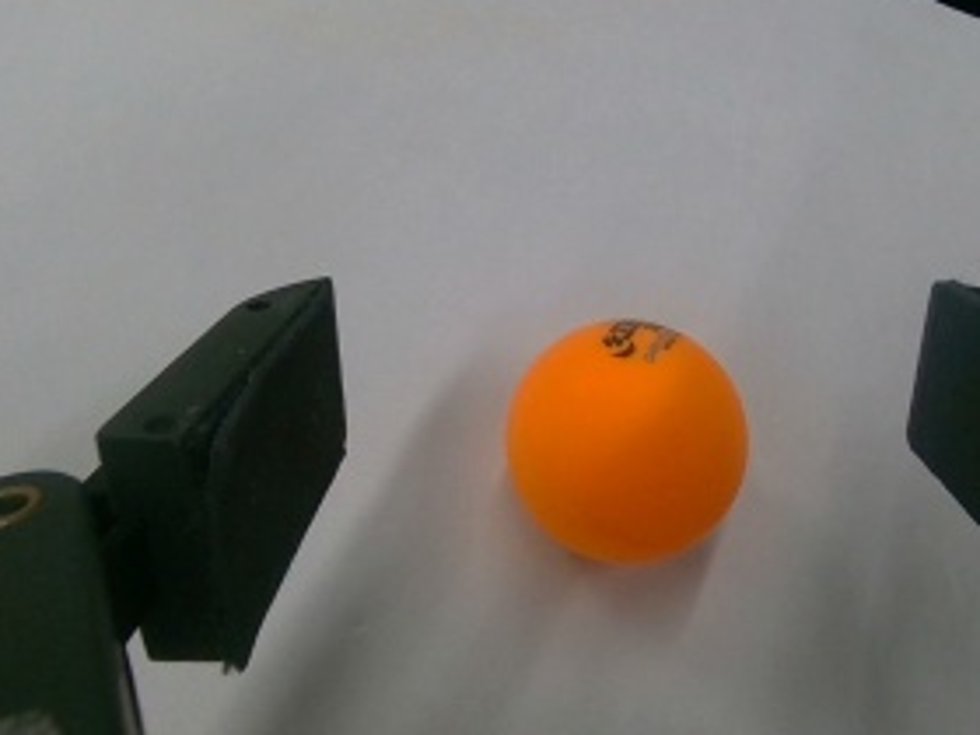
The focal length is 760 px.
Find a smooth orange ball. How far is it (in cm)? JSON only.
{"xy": [631, 435], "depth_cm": 11.2}
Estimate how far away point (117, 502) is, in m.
0.065
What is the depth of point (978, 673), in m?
0.138
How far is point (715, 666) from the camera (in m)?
0.130
